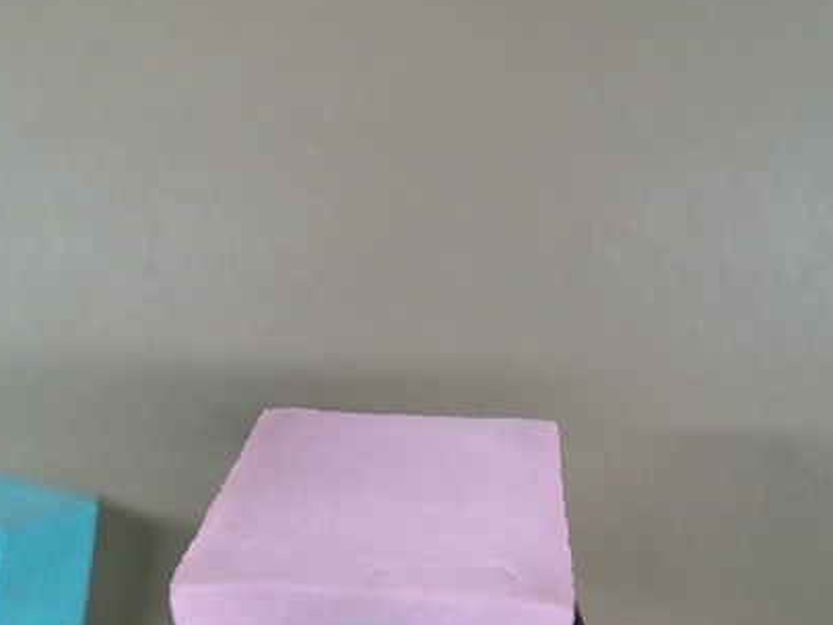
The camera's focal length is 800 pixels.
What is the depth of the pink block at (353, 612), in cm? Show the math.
Physical size ~ 6.0 cm
Edge pixels: (174, 612), (572, 612)
Size in the image = 572 - 174 = 398 px
Distance from the camera = focal length * physical size / size in the image = 800 * 6.0 / 398 = 12.1 cm
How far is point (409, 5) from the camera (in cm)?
30.7
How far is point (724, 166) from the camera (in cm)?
28.8
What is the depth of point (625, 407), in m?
0.30
